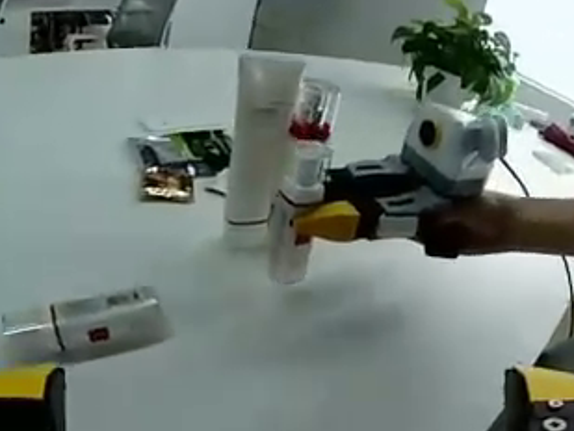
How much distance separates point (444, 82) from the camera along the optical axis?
101.1 cm

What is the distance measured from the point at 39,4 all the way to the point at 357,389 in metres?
2.70

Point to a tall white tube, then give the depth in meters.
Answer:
(262, 145), 0.324 meters

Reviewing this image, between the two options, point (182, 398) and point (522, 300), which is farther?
point (522, 300)

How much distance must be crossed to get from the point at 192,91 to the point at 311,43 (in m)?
2.93

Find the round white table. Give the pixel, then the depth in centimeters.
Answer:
[23, 197], 36.7 centimeters

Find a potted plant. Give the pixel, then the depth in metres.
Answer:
(459, 52), 0.945 metres

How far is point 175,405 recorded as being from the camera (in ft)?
0.76

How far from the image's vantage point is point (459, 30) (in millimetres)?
940

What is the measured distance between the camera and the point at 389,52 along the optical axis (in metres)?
2.78

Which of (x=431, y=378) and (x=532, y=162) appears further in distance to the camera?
(x=532, y=162)

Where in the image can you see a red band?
[311,134]

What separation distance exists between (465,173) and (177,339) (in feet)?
0.86

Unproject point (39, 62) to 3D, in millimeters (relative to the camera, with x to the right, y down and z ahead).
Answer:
(-618, -374, 781)

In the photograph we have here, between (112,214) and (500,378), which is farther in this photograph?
(112,214)

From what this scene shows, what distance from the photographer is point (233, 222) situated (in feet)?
1.19

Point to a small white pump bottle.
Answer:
(290,238)

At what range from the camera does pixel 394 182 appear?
1.088ft

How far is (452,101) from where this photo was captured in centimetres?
102.8

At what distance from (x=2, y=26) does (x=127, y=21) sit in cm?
76.7

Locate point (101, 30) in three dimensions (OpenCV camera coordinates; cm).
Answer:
(-115.9, -113.3, 204.3)

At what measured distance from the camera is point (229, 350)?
0.28 m
